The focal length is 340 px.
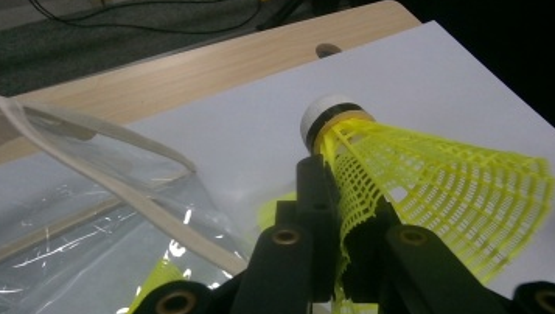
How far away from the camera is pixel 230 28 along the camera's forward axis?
60.19 inches

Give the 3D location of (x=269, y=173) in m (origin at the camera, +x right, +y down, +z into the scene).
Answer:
(-0.008, 0.019, 0.389)

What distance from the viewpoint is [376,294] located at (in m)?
0.078

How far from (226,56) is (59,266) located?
0.338 metres

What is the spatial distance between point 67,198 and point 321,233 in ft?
1.064

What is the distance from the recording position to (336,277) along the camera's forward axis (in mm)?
83

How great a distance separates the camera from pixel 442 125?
48.8cm

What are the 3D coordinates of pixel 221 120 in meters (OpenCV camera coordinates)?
(-0.067, -0.044, 0.414)

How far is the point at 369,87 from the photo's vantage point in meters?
0.500

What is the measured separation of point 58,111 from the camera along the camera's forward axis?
204mm

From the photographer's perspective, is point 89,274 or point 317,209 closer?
point 317,209

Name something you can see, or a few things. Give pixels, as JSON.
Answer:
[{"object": "white cork", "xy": [324, 112]}]

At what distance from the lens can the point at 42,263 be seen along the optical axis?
0.973 feet

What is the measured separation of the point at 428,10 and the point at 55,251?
51.29 inches

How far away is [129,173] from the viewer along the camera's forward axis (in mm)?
352

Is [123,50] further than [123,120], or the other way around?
[123,50]

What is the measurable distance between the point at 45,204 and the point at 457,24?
1193mm
